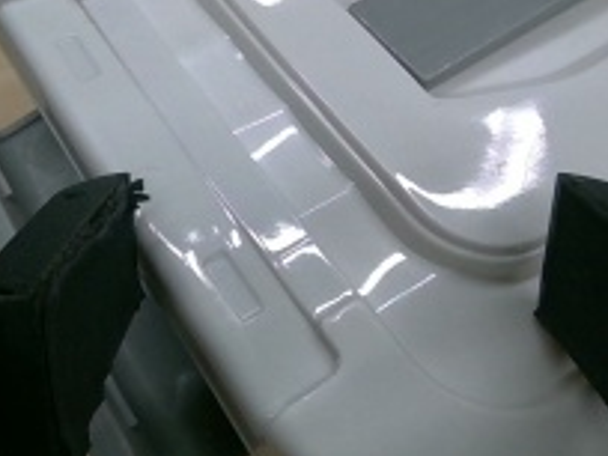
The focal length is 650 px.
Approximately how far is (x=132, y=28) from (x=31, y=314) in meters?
0.09

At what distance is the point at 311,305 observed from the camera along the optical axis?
97 mm

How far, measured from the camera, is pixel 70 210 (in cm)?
8.5

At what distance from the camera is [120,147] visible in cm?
11.0

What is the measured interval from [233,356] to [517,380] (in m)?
0.04

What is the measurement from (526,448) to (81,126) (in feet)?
0.28

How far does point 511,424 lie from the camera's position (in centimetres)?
9.2

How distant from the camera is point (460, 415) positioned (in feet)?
0.30

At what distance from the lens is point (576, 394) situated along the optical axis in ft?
0.32

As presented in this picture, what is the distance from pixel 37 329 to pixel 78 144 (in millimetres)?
53

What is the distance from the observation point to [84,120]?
113 millimetres

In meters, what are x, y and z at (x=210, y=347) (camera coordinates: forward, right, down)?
(0.093, -0.013, 0.017)

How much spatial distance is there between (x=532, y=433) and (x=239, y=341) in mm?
42

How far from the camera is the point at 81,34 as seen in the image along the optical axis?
0.431ft

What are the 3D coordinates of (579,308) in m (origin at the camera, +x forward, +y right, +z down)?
(0.093, 0.039, 0.011)

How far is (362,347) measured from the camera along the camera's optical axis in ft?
0.31

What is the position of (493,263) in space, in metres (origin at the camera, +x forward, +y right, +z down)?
(0.110, 0.032, 0.006)
